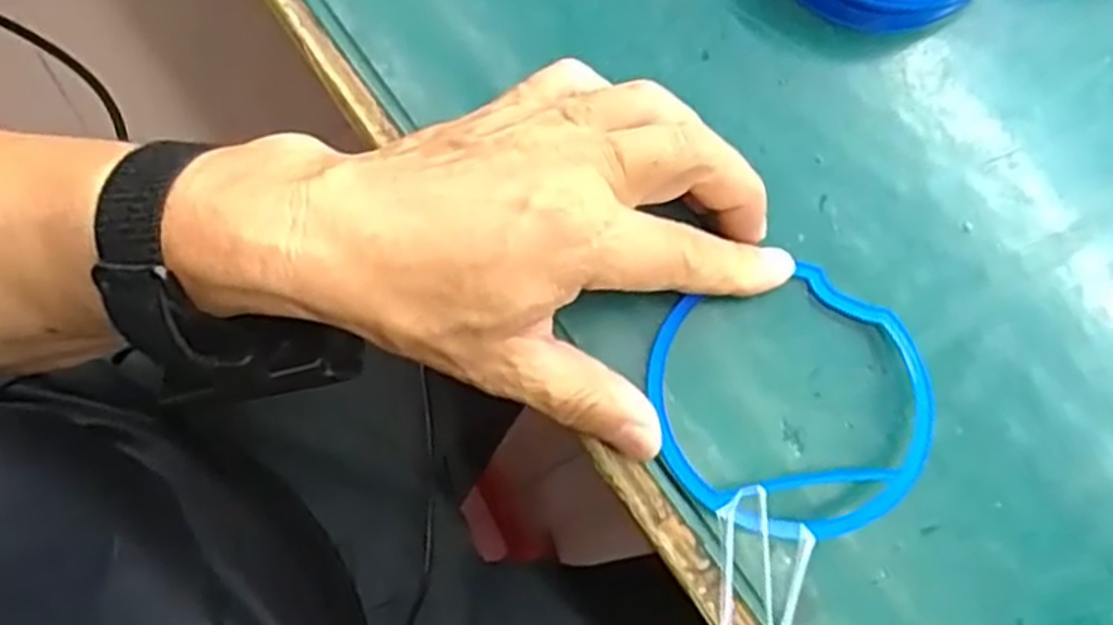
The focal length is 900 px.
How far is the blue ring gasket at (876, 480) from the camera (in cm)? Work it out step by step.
Edges: (648, 399), (935, 399)
Physical size ≈ 9.7 cm
Size in pixels = 935 − 648 = 287 px
Depth = focal length × physical size / size in pixels = 900 × 9.7 / 287 = 30.4 cm
